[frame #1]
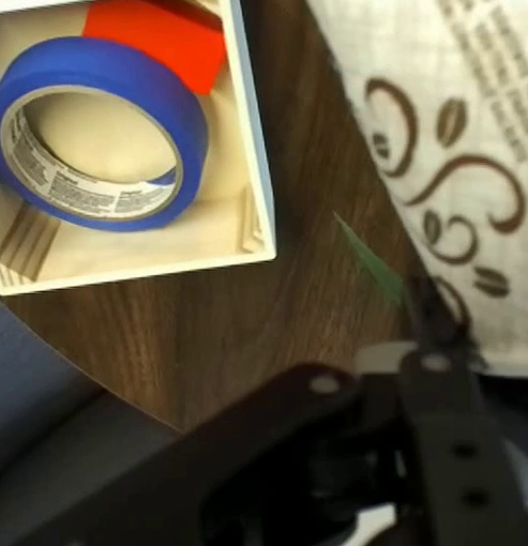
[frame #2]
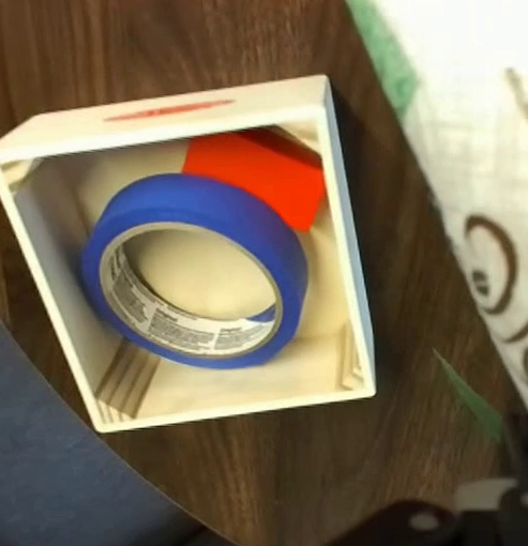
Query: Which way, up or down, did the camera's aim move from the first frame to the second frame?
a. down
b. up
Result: b
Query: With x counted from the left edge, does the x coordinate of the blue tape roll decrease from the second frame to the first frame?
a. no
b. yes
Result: b
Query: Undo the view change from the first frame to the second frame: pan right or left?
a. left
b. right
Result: b
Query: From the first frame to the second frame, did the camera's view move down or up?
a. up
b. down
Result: a
